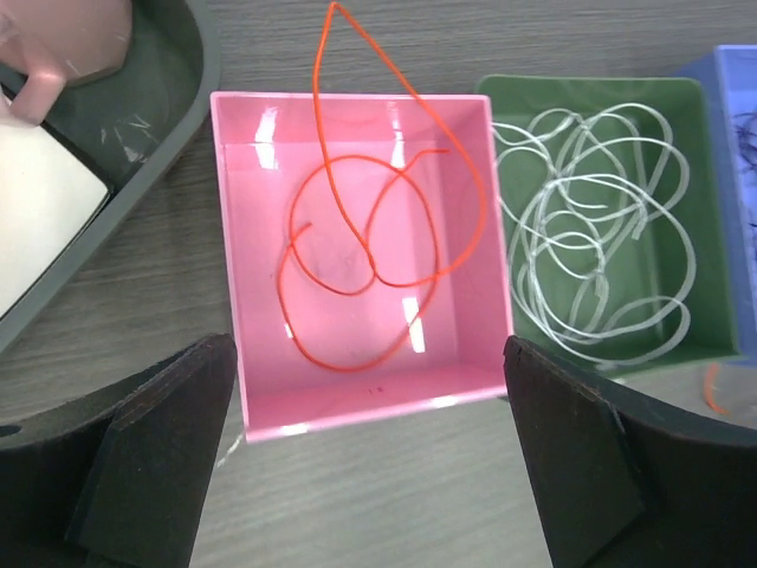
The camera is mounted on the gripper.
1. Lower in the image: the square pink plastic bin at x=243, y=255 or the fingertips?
the fingertips
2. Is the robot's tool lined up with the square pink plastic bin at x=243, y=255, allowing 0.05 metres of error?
no
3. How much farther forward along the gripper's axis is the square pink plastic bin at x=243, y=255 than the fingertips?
4.6 inches
